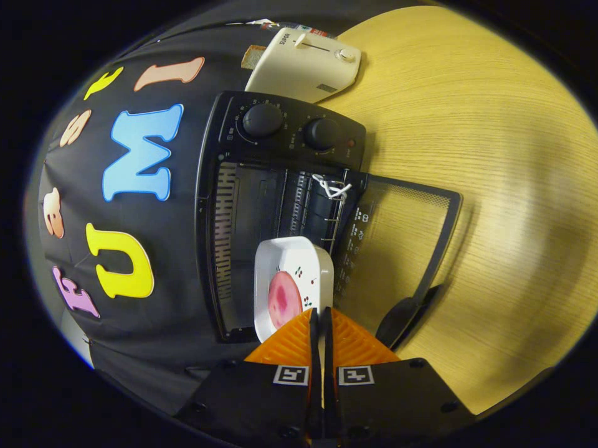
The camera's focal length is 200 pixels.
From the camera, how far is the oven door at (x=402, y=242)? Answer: About 179 mm.
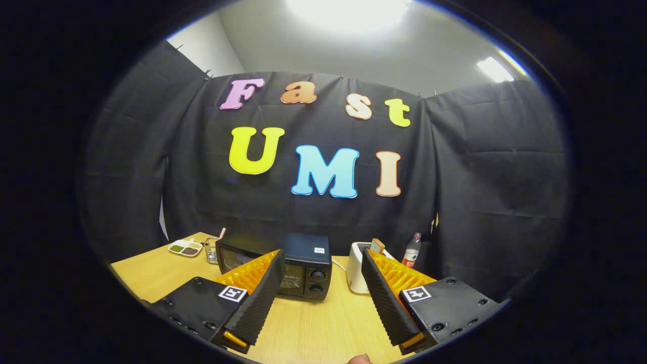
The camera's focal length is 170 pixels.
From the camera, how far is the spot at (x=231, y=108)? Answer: About 801 mm.
